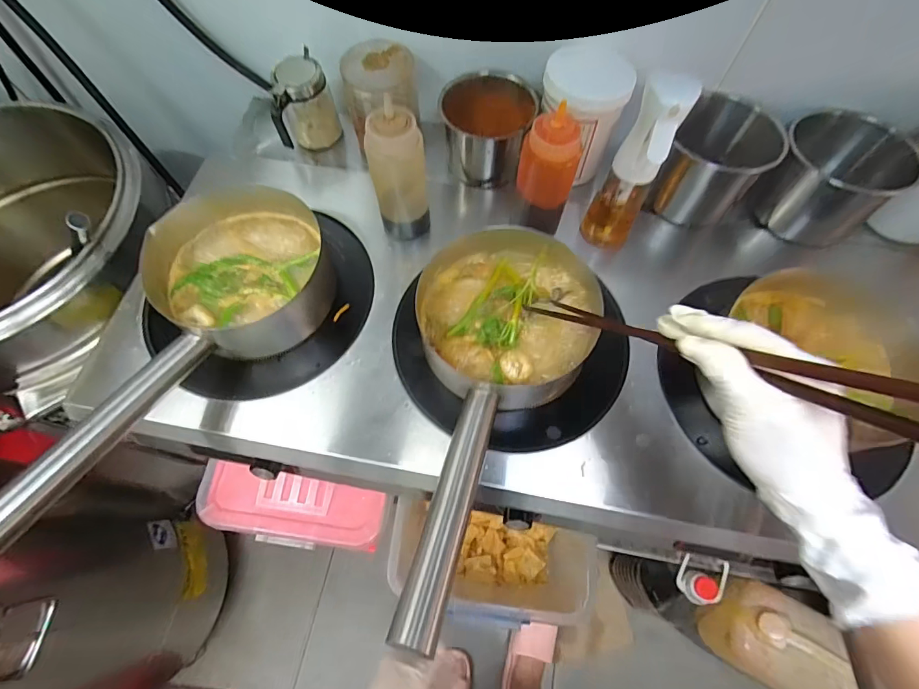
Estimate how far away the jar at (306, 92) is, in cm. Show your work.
Opposite edges: (285, 57), (318, 152)
Real size ~ 14.8 cm
Size in the image = sqrt((318 - 285)**2 + (152 - 57)**2) = 101 px
Focal length ~ 440 px
Depth = focal length * real size / size in the image = 440 * 14.8 / 101 = 64.5 cm
